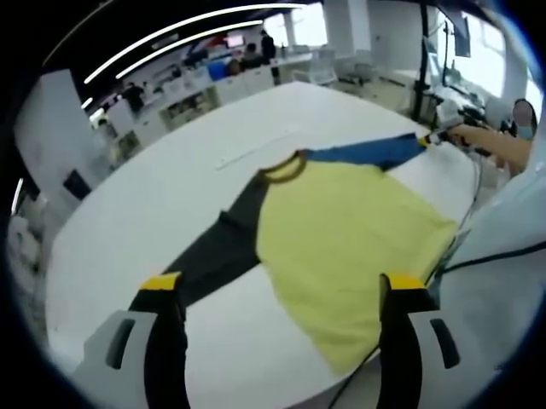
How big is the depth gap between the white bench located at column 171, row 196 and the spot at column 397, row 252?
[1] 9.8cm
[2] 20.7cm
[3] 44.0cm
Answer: [2] 20.7cm
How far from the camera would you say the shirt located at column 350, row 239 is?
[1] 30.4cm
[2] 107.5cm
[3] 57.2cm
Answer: [1] 30.4cm
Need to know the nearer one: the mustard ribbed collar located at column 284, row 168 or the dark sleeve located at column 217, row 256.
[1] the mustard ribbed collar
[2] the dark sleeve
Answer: [2] the dark sleeve
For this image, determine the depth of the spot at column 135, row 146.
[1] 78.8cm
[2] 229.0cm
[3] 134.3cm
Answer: [2] 229.0cm
